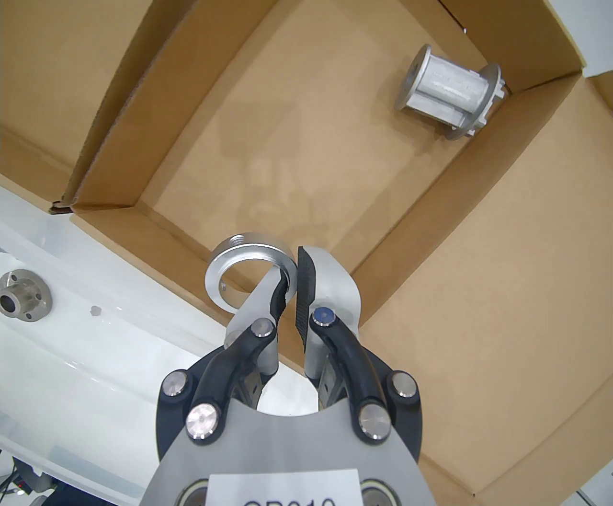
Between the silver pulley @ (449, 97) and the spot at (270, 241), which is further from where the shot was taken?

The silver pulley @ (449, 97).

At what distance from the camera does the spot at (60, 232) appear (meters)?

0.21 m.

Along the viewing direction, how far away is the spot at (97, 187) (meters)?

0.15 m.

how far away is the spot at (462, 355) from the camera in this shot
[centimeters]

18 cm.

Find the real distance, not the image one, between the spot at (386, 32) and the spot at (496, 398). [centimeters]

32 cm.

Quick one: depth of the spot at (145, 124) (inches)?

6 in.

